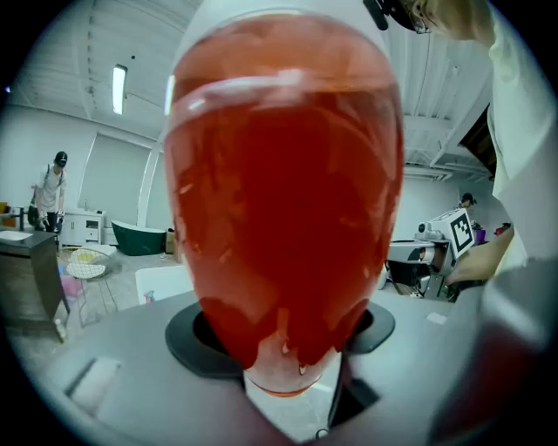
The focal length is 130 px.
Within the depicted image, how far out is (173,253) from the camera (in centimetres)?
244.7

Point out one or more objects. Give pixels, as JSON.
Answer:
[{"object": "bottle", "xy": [283, 192]}]

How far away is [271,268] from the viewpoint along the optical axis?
93 millimetres

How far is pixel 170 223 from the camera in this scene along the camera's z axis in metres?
2.917
